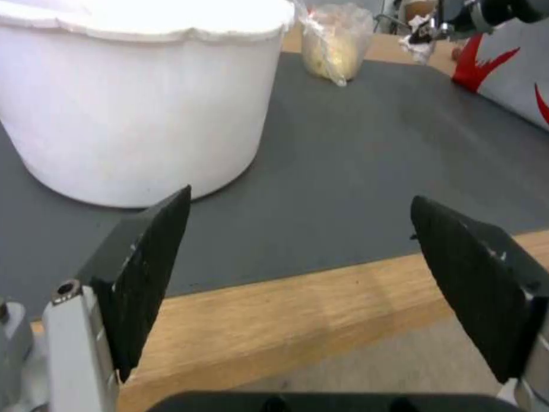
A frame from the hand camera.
**What distance separates the spot at pixel x=23, y=67 from the camera, in millimetres?**
134 mm

**What distance separates the spot at pixel x=541, y=391 from the camera, in millimetres?**
71 mm

**What distance separates the spot at pixel x=398, y=145 from the camera, in millimetres?**
325 mm

**What distance separates the spot at pixel x=200, y=56 from the camera, in millimetres?**
148 mm

**What distance separates the spot at pixel x=221, y=218 from the camera, in millimetres?**
204 mm

**What distance separates the spot at pixel x=145, y=84 from the camera, in millimetres?**
145 mm

**How much is the distance from the spot at pixel x=145, y=84 to the spot at pixel x=23, y=67, in millimetres?**
53 mm

